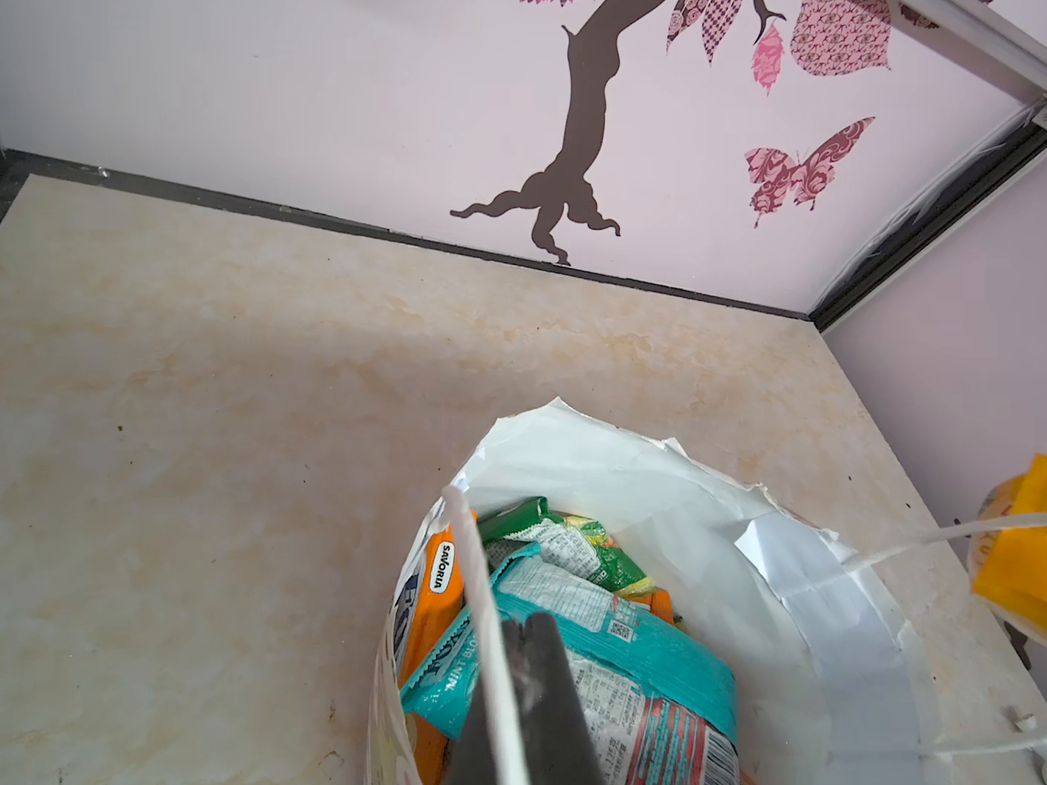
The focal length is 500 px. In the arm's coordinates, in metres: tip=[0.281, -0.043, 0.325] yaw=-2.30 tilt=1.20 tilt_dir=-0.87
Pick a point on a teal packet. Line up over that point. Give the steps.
Teal packet: at (616, 652)
Going straight down, the gripper lands at: (347, 779)
Gap right in the picture ≈ 0.103 m
Gap up in the picture ≈ 0.037 m
Picture right, in the arm's axes = (cos(yaw), sin(yaw)) = (cos(-2.30), sin(-2.30)) = (-0.666, -0.746)
Picture up, in the arm's axes = (-sin(yaw), cos(yaw)) = (0.746, -0.666)
Move = gap right · picture right + gap up · picture up = 0.103 · (-0.666, -0.746) + 0.037 · (0.746, -0.666) = (-0.041, -0.101) m
Target = tip + move = (0.281, -0.043) + (-0.041, -0.101) = (0.240, -0.144) m
Distance to move = √((-0.041)² + (-0.101)²) = 0.109 m
Lined up before moving (within 0.02 m)? 0.109 ≥ 0.02, so no
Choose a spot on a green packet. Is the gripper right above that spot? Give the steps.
Green packet: at (569, 552)
Going straight down, the gripper lands at: (347, 779)
Gap right in the picture ≈ 0.097 m
Gap up in the picture ≈ 0.095 m
Picture right, in the arm's axes = (cos(yaw), sin(yaw)) = (cos(-2.30), sin(-2.30)) = (-0.666, -0.746)
Picture up, in the arm's axes = (-sin(yaw), cos(yaw)) = (0.746, -0.666)
Move = gap right · picture right + gap up · picture up = 0.097 · (-0.666, -0.746) + 0.095 · (0.746, -0.666) = (0.006, -0.136) m
Target = tip + move = (0.281, -0.043) + (0.006, -0.136) = (0.287, -0.179) m
Distance to move = √(0.006² + (-0.136)²) = 0.136 m
Lined up (within 0.02 m)? 0.136 ≥ 0.02, so no
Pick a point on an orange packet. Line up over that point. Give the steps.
Orange packet: at (439, 583)
Going straight down, the gripper lands at: (347, 779)
Gap right in the picture ≈ 0.011 m
Gap up in the picture ≈ 0.055 m
Picture right, in the arm's axes = (cos(yaw), sin(yaw)) = (cos(-2.30), sin(-2.30)) = (-0.666, -0.746)
Picture up, in the arm's axes = (-sin(yaw), cos(yaw)) = (0.746, -0.666)
Move = gap right · picture right + gap up · picture up = 0.011 · (-0.666, -0.746) + 0.055 · (0.746, -0.666) = (0.034, -0.045) m
Target = tip + move = (0.281, -0.043) + (0.034, -0.045) = (0.315, -0.088) m
Distance to move = √(0.034² + (-0.045)²) = 0.056 m
Lined up before moving (within 0.02 m)? 0.056 ≥ 0.02, so no
